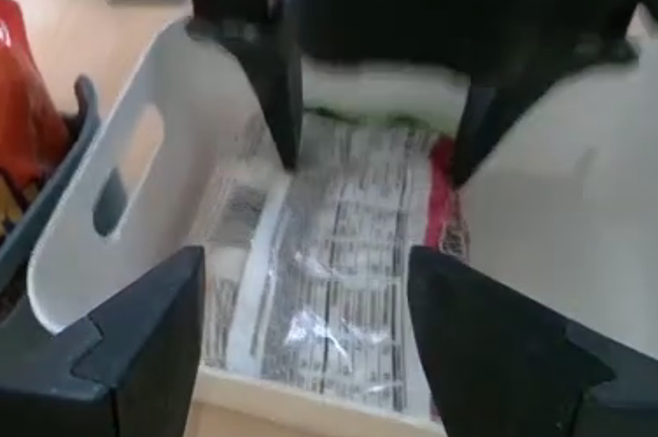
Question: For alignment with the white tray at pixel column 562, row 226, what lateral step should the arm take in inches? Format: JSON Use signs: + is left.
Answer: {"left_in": -4.5}

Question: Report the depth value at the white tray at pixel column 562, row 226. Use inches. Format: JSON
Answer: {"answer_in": 8.9}

